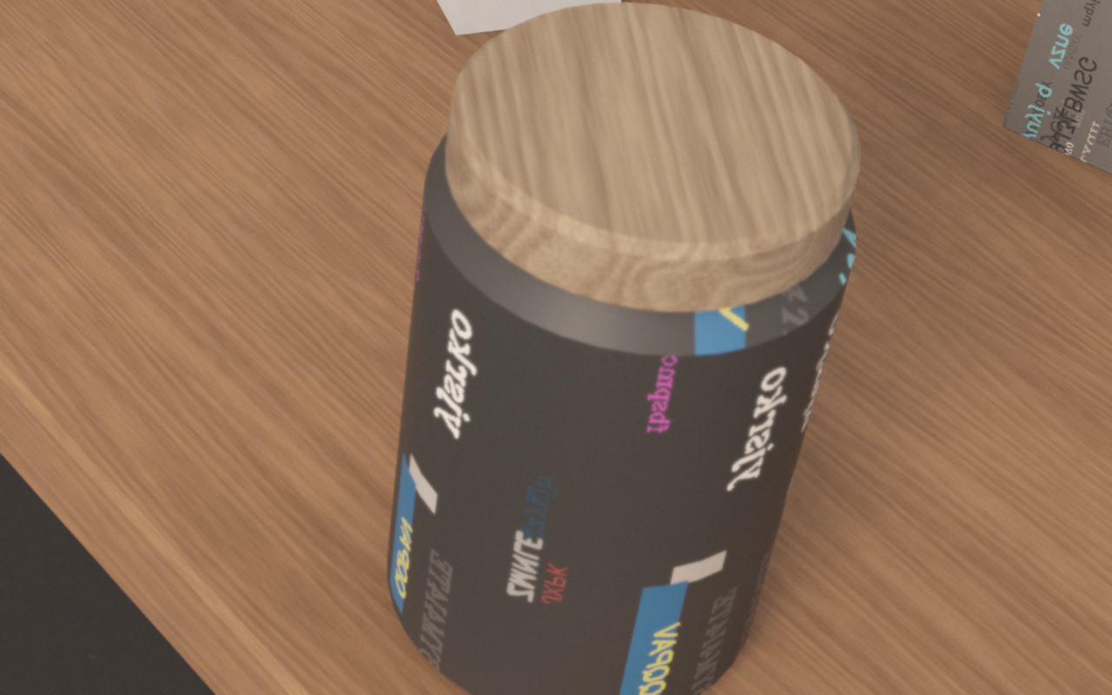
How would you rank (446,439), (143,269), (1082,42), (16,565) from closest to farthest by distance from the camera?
(446,439) → (143,269) → (1082,42) → (16,565)

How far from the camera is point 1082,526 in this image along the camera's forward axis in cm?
49.0

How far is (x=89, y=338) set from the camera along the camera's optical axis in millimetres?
496

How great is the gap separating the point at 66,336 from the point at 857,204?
0.204m

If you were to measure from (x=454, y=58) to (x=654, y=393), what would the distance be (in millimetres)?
246

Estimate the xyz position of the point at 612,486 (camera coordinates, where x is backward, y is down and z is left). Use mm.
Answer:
(-380, 24, -10)

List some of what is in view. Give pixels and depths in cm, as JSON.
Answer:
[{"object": "jar", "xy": [614, 348], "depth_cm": 35.8}]

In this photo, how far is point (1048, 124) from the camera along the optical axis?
23.18 inches

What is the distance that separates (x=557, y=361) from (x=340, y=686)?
0.105 meters

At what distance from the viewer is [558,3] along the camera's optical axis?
0.603m

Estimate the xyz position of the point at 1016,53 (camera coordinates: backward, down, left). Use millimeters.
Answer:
(-625, -84, -131)

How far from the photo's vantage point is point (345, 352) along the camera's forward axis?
503 millimetres

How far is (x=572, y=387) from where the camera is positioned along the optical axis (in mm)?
366

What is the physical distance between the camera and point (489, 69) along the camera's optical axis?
376mm

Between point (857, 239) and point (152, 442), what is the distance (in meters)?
0.189

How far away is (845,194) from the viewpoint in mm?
365

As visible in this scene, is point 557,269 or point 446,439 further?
point 446,439

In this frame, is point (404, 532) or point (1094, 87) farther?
point (1094, 87)
